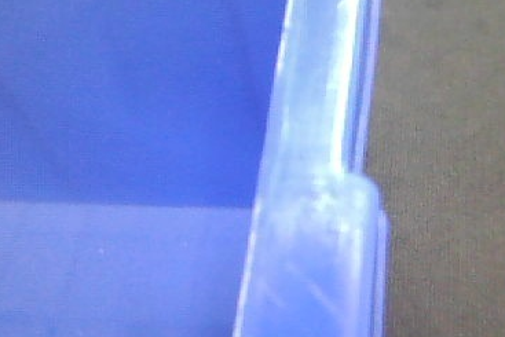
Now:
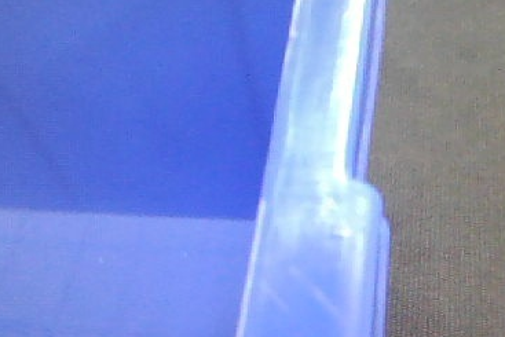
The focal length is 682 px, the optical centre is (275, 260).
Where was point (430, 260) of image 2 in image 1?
[400, 187]
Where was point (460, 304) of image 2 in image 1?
[425, 223]
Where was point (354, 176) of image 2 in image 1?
moved
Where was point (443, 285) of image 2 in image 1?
[411, 208]
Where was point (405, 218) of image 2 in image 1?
[379, 151]
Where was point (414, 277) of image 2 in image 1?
[387, 201]
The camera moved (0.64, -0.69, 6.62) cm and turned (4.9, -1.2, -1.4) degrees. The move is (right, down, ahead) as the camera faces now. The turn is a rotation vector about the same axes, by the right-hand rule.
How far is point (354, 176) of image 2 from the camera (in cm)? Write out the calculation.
Match in image 1: it moved, so can't triangulate
Depth by eye ≈ 12.6 cm
